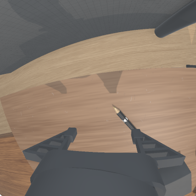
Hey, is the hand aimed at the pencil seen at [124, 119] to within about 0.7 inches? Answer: Nope
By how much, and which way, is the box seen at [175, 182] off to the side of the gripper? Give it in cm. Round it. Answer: It comes to 13 centimetres to the right.
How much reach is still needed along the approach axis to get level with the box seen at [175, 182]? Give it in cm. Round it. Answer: About 1 centimetre, forward only.
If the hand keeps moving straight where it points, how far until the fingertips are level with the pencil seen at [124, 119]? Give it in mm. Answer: Roughly 50 millimetres ahead of the tips.
